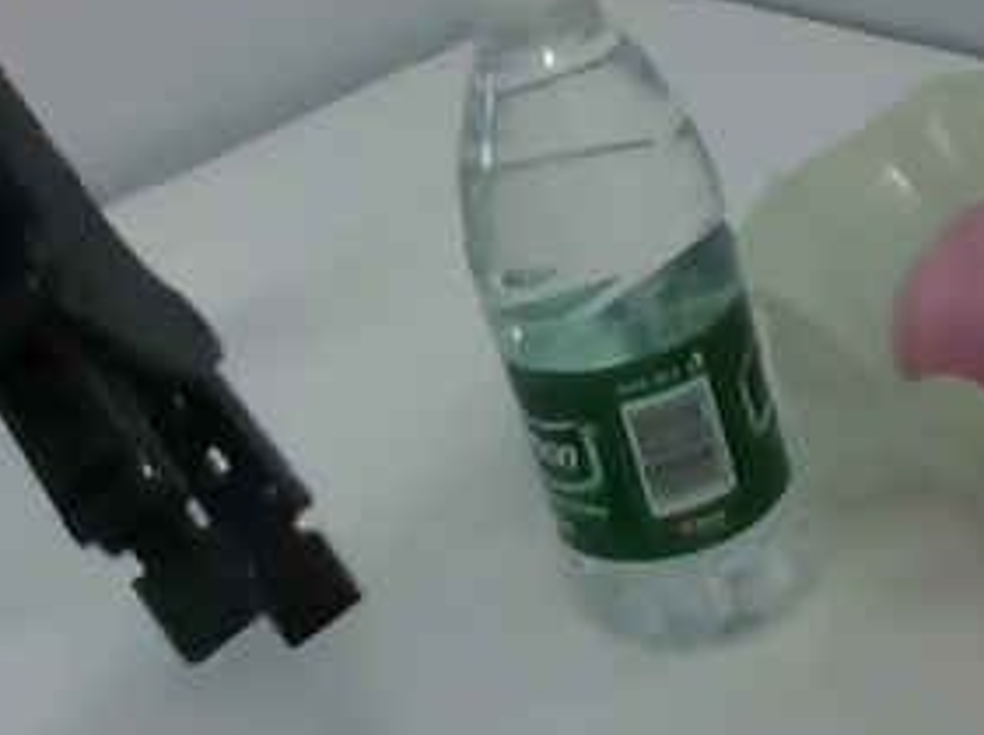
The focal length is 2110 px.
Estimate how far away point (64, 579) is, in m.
0.64
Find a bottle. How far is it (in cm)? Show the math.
Pixel: (600, 243)
Edge pixels: (488, 311), (732, 233)
Apparent size = √((732 − 488)² + (311 − 233)²) = 256 px
Real size ≈ 5.7 cm
Depth = focal length × real size ÷ apparent size = 2110 × 5.7 ÷ 256 = 47.0 cm
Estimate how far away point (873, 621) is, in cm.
49.4
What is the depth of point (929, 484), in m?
0.54
